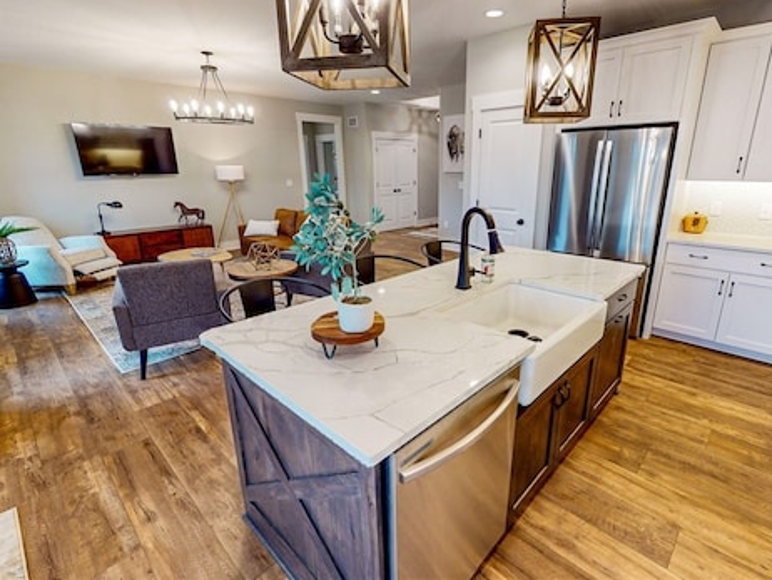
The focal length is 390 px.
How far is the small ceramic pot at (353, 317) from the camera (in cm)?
123.5
